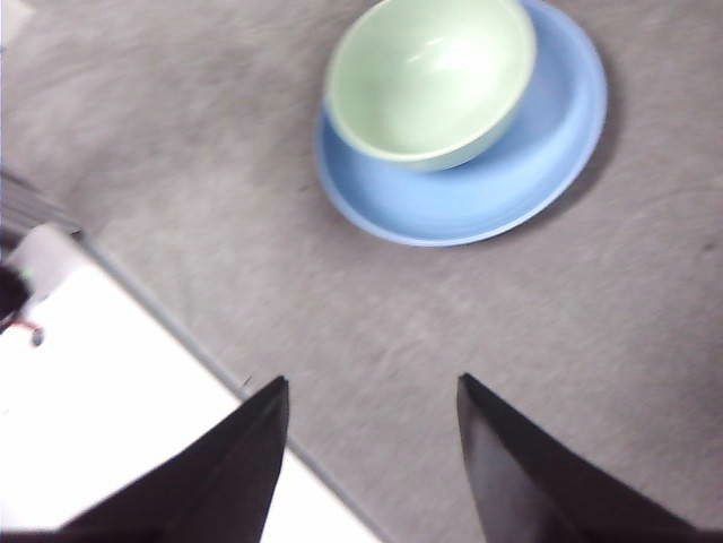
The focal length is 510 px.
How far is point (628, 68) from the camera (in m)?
0.347
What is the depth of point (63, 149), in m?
0.529
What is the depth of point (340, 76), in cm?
36.7
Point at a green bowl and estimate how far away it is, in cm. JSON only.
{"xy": [427, 76], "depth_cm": 39.1}
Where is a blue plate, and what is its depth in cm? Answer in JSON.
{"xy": [480, 198], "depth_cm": 35.3}
